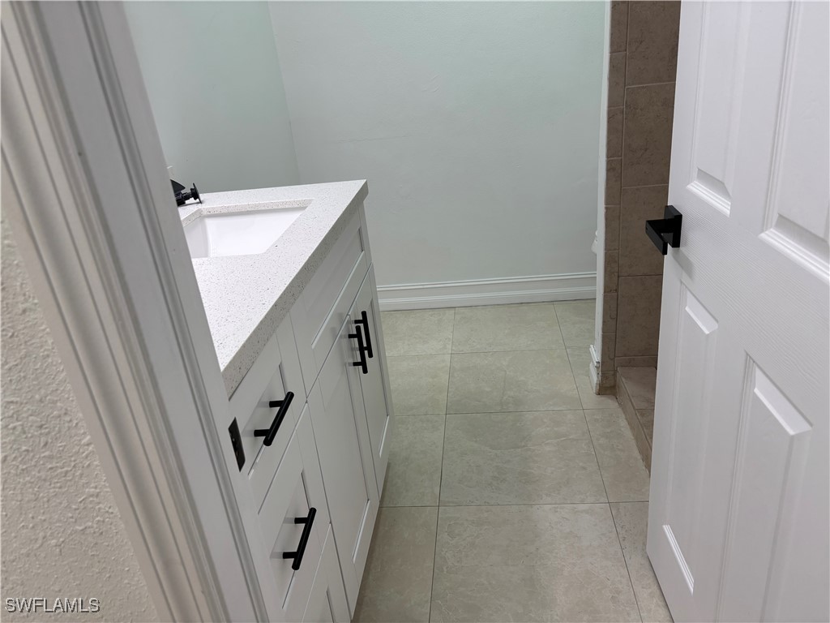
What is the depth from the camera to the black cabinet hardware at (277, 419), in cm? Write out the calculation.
Edges: (290, 391), (263, 445)
Actual size across the view ~ 8.9 cm
Size in pixels = sqrt((290 - 263)**2 + (445 - 391)**2) = 60 px
Focal length ~ 620 px
Distance from the camera = focal length * actual size / size in pixels = 620 * 8.9 / 60 = 92.0 cm
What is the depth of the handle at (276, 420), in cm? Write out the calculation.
Edges: (289, 391), (264, 445)
Actual size across the view ~ 8.9 cm
Size in pixels = sqrt((289 - 264)**2 + (445 - 391)**2) = 60 px
Distance from the camera = focal length * actual size / size in pixels = 620 * 8.9 / 60 = 92.0 cm
